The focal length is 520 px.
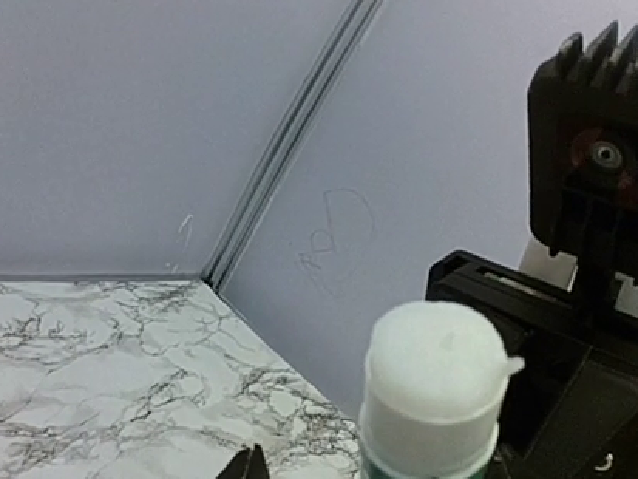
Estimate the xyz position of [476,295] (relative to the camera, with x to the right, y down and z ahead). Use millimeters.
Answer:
(45, 17, 144)

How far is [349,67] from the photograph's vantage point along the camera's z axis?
30.42 inches

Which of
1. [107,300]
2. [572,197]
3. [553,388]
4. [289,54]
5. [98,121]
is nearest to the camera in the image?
[572,197]

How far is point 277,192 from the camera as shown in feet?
2.73

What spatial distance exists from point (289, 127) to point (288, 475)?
0.51 meters

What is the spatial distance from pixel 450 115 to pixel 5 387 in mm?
621

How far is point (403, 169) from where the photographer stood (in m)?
0.72

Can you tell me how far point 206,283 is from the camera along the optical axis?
867 millimetres

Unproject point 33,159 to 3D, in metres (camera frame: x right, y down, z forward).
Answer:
(-0.323, -0.083, 0.525)

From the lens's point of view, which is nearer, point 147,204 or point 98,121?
point 98,121

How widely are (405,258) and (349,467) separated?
0.29 m

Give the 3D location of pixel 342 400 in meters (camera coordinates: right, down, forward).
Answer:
(0.032, 0.240, 0.752)

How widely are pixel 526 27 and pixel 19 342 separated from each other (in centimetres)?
72.3

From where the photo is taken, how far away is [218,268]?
86.5 cm

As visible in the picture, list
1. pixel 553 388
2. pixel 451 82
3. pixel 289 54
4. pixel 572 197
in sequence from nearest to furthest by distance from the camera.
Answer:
pixel 572 197 → pixel 553 388 → pixel 451 82 → pixel 289 54

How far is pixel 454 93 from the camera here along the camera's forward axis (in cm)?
67.9

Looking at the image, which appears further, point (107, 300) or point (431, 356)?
point (107, 300)

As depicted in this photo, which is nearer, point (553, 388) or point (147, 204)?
point (553, 388)

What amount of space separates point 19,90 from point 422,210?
1.716ft

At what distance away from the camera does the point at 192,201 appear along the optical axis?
756 mm

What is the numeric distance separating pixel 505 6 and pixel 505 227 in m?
0.31

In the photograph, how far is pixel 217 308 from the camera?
76.6 centimetres

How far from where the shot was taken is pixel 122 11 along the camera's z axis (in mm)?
506
